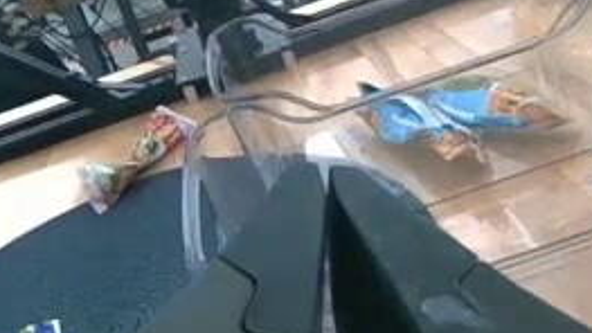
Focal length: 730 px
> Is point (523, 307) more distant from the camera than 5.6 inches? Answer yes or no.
no
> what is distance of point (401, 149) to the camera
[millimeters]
518 millimeters from the camera.
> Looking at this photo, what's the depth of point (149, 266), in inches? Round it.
Depth: 19 inches.
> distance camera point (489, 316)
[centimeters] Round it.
Depth: 7 centimeters.
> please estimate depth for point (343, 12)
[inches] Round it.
Close to 31 inches.
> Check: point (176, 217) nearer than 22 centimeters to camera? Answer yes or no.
no
